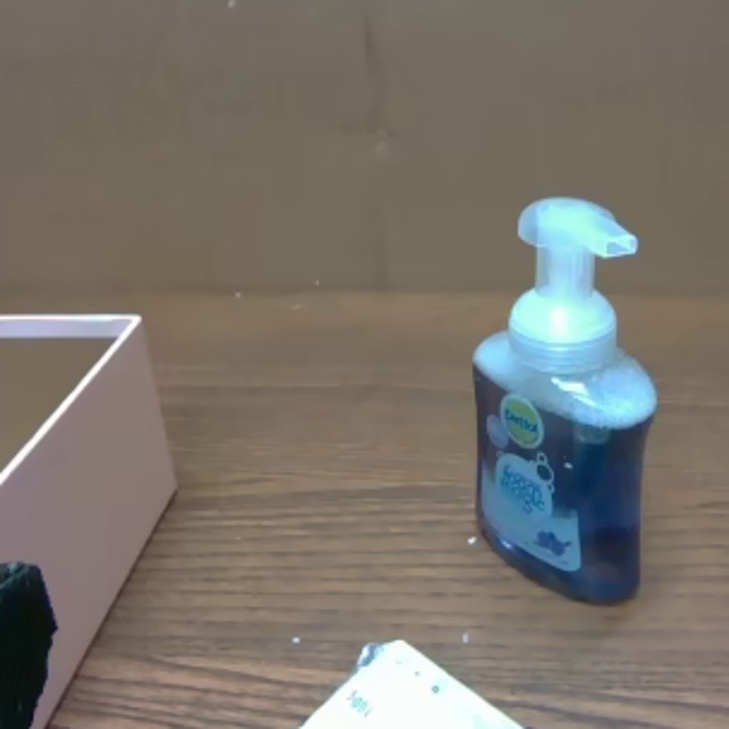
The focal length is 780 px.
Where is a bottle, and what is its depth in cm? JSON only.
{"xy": [567, 399], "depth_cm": 30.2}
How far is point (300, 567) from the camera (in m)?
0.362
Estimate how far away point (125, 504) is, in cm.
35.4
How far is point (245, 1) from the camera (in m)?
0.549
